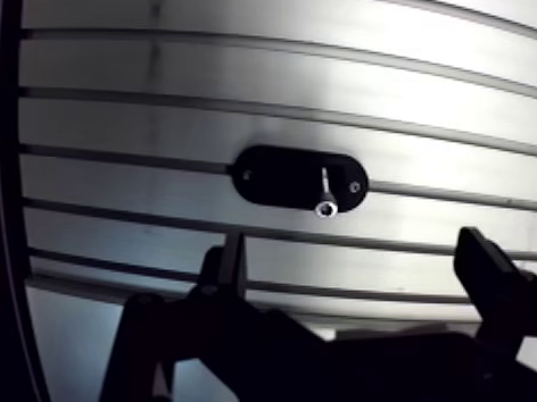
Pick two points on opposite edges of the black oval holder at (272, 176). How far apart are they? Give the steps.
True span ≈ 4.4 cm
Edge pixels: (294, 207), (301, 149)
Span in pixels = √((301 - 294)² + (207 - 149)²) = 58 px
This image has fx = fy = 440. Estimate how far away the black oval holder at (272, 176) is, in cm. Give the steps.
Depth = focal length · true span / span in pixels = 440 · 4.4 / 58 = 33.4 cm
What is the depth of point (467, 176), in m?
0.338
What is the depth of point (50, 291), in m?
0.360
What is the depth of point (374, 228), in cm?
35.2
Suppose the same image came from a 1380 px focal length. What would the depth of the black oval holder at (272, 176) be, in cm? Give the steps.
Depth = focal length · true span / span in pixels = 1380 · 4.4 / 58 = 104.7 cm
